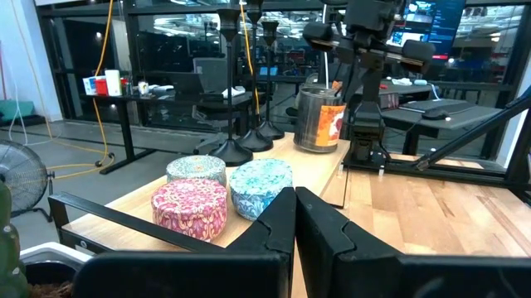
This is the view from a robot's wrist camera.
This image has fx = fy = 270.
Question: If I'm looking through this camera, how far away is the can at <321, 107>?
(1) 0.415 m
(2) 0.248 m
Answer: 1

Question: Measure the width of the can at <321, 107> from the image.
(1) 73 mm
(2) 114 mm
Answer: 1

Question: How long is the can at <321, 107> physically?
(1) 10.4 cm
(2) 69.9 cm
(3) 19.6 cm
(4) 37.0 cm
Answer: 1

